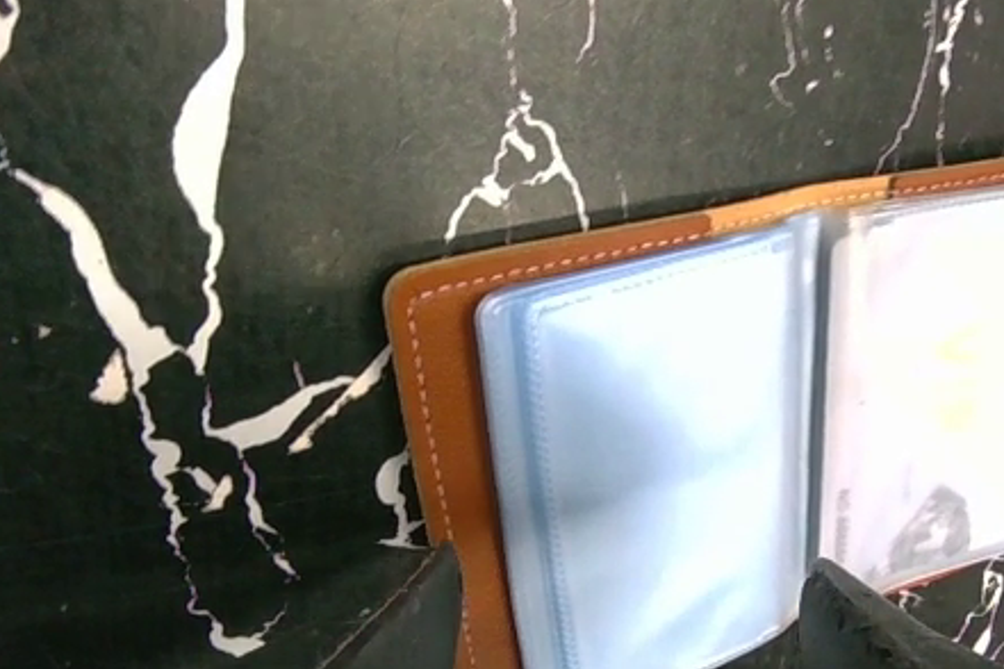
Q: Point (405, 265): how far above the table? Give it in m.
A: 0.000
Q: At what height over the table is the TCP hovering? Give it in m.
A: 0.029
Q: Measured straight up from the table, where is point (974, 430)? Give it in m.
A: 0.015
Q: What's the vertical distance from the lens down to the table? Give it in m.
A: 0.137
